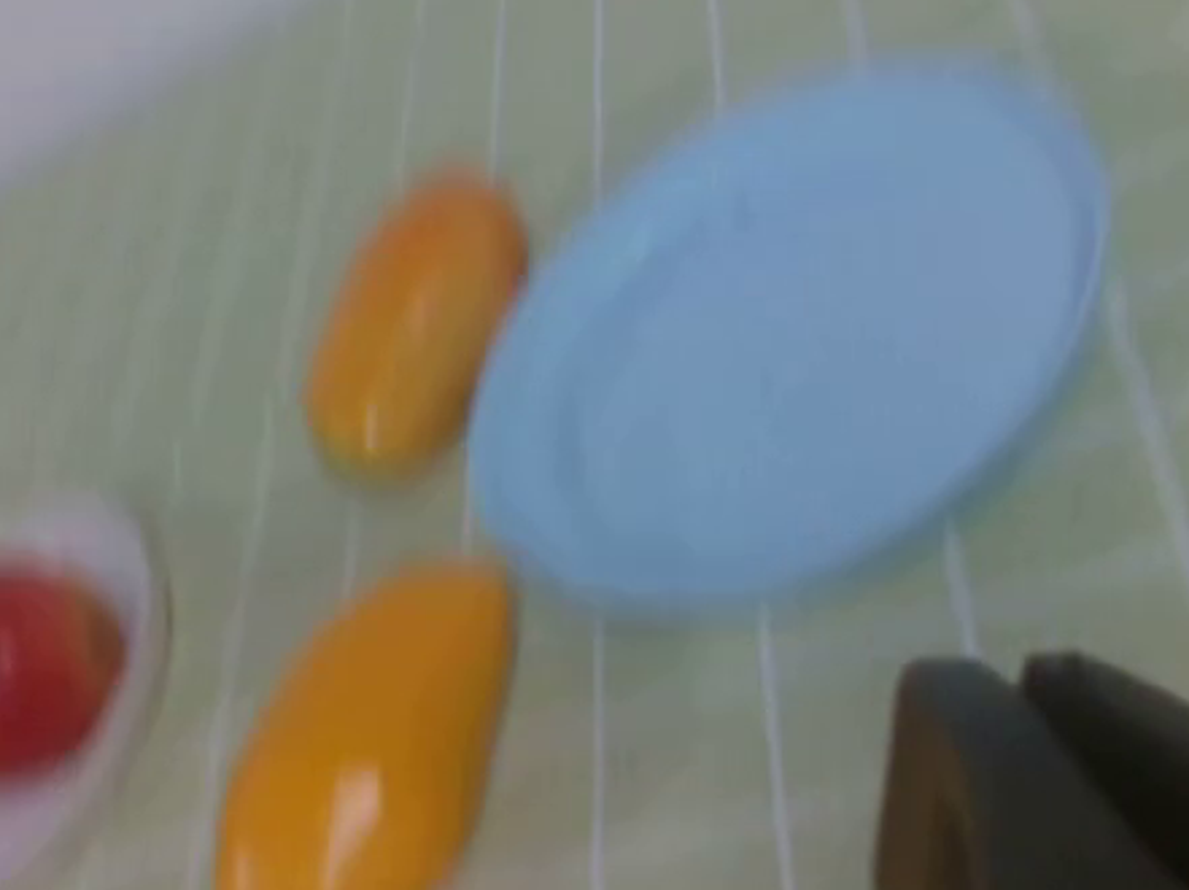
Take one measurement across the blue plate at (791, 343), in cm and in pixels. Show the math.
Physical size ≈ 19.4 cm
Edges: (519, 560), (1073, 117)
Size in the image = sqrt((1073 - 519)^2 + (560 - 117)^2) = 709 px
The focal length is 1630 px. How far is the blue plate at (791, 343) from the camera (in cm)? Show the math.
Depth = focal length * physical size / size in the image = 1630 * 19.4 / 709 = 44.6 cm
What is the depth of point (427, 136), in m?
0.703
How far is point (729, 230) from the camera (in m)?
0.518
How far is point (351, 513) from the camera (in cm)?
56.6
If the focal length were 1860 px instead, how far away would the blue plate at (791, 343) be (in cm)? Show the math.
Depth = focal length * physical size / size in the image = 1860 * 19.4 / 709 = 50.9 cm
